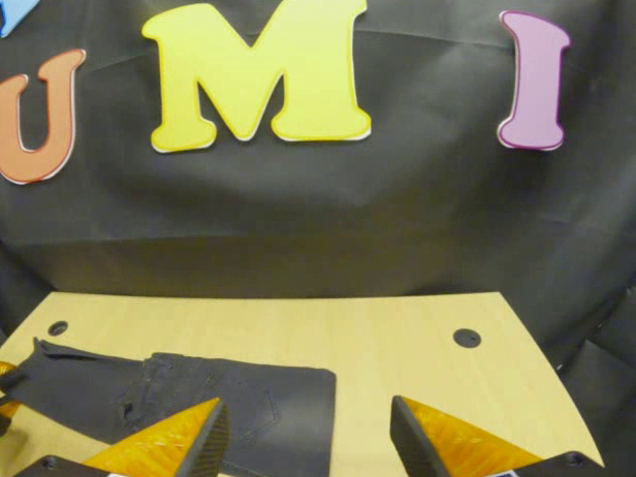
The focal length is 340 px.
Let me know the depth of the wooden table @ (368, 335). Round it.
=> 22 inches
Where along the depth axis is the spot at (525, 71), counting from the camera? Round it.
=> 16 inches
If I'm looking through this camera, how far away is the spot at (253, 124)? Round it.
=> 18 inches
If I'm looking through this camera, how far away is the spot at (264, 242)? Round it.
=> 22 inches
